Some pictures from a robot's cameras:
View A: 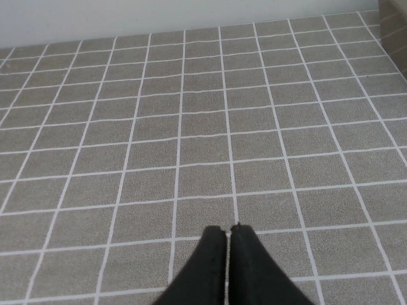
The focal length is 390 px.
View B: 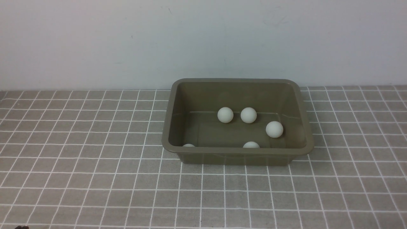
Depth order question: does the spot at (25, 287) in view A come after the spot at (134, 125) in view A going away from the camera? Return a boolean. false
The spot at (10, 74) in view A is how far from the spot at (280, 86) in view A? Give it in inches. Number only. 12.9
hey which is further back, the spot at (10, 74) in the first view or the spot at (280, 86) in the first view spot at (10, 74) in the first view
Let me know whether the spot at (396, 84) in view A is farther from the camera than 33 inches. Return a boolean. false
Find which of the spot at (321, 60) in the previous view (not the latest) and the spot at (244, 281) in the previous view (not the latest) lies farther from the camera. spot at (321, 60) in the previous view (not the latest)
